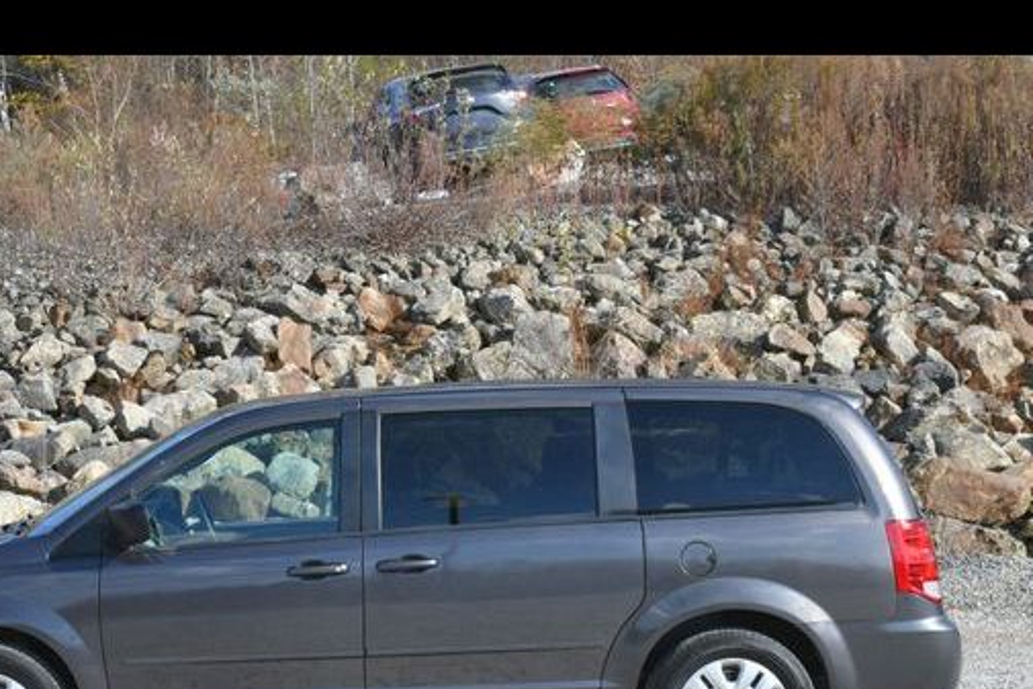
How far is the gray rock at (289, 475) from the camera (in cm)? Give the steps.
Edge pixels: (265, 473), (320, 473)
Physical span: about 22.7 cm
Apparent span = 320 - 265 = 55 px
Focal length: about 2030 px
Distance from the camera = focal length * physical span / apparent span = 2030 * 22.7 / 55 = 837.8 cm
